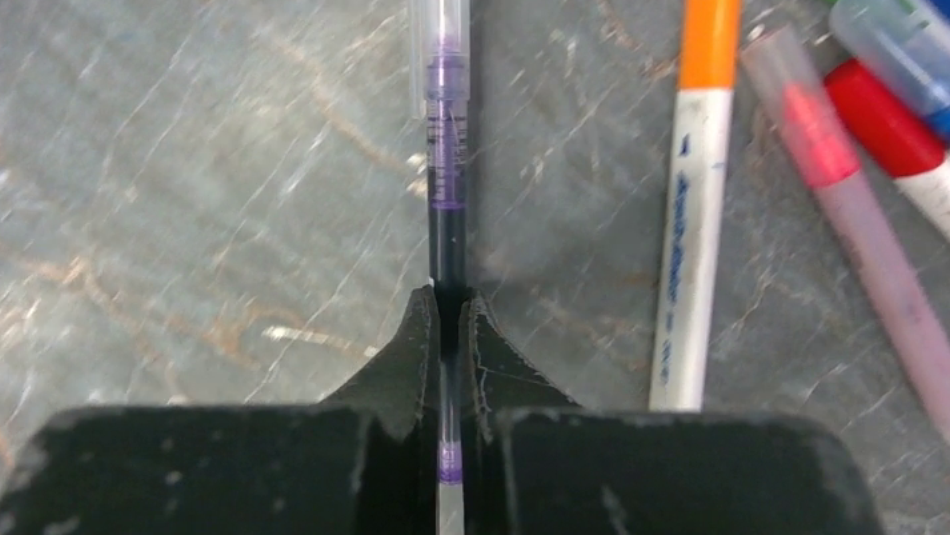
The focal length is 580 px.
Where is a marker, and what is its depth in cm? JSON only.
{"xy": [710, 26], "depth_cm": 13.2}
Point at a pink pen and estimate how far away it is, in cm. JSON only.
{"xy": [778, 66], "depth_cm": 13.3}
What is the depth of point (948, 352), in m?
0.142
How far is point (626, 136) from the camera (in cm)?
14.7
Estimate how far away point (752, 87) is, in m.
0.143
